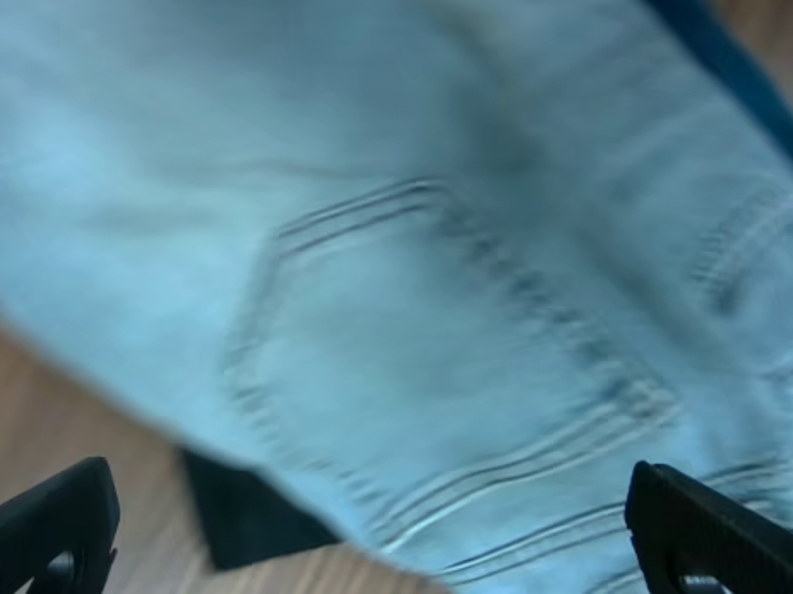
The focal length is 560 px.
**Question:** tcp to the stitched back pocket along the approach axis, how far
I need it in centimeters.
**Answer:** 10.8

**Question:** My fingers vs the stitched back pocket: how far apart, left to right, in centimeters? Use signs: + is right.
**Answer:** 2.1

